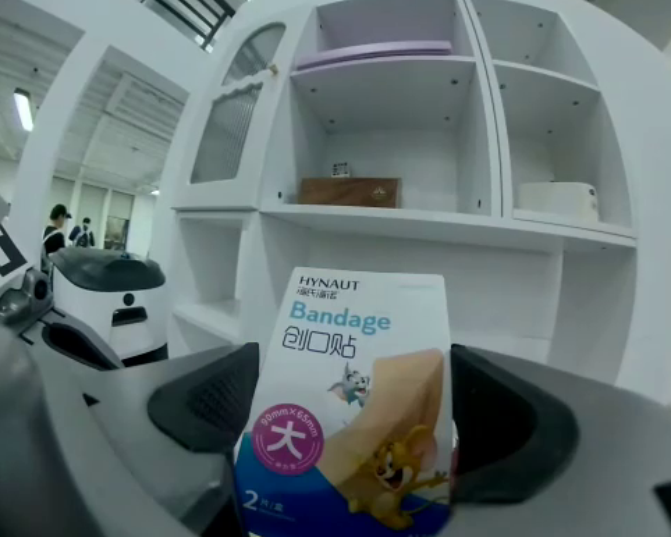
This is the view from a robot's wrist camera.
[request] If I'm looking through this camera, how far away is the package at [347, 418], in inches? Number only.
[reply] 2.8
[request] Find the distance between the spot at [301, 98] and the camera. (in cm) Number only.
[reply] 40.9
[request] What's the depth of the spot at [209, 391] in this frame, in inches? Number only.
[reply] 2.3
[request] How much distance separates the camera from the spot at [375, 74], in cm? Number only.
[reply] 32.0
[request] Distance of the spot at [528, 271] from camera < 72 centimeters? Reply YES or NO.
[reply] YES
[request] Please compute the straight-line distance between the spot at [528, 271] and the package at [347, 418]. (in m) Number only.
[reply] 0.614
